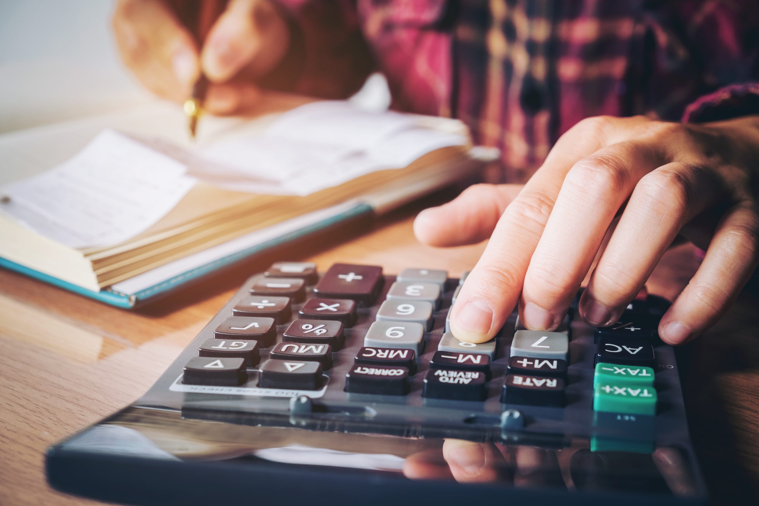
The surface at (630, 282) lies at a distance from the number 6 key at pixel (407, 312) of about five centimetres.
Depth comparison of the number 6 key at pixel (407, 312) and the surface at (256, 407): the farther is the number 6 key at pixel (407, 312).
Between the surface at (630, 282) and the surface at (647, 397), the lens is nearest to the surface at (647, 397).
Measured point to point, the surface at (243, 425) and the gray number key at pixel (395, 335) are four centimetres apart.
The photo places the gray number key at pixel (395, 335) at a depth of eighteen centimetres.
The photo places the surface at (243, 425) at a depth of sixteen centimetres.
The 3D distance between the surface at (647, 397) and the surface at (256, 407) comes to eight centimetres.
